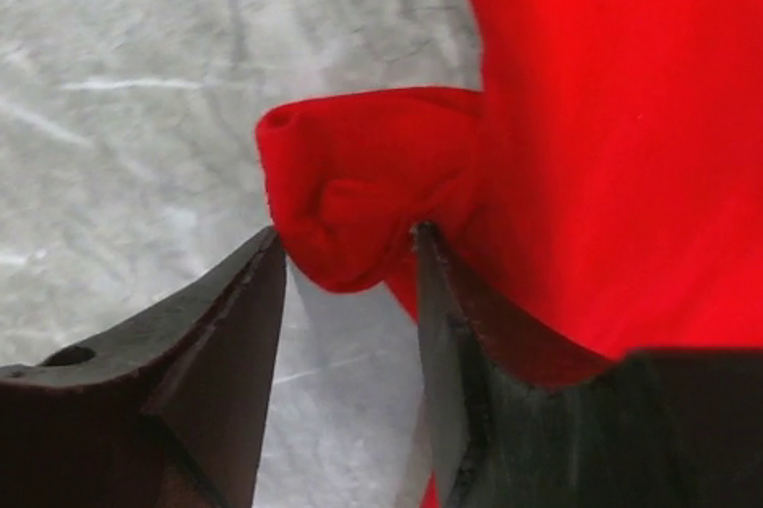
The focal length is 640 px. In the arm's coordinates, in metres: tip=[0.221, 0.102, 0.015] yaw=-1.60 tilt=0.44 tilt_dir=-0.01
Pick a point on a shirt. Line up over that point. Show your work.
Shirt: at (358, 183)
Spot straight below the gripper: (348, 241)
Offset right in the image: about 0.003 m
Offset up in the image: about 0.015 m
Image right, in the arm's axes = (cos(yaw), sin(yaw)) = (cos(-1.60), sin(-1.60)) = (-0.029, -1.000)
Image up, in the arm's axes = (-sin(yaw), cos(yaw)) = (1.000, -0.029)
Move = offset right * image right + offset up * image up = 0.003 * (-0.029, -1.000) + 0.015 * (1.000, -0.029) = (0.015, -0.003) m
Goal = tip + move = (0.221, 0.102) + (0.015, -0.003) = (0.236, 0.099) m
Length of the move = sqrt(0.015^2 + (-0.003)^2) = 0.015 m
Lined up already (within 0.02 m)? 0.015 < 0.02, so yes
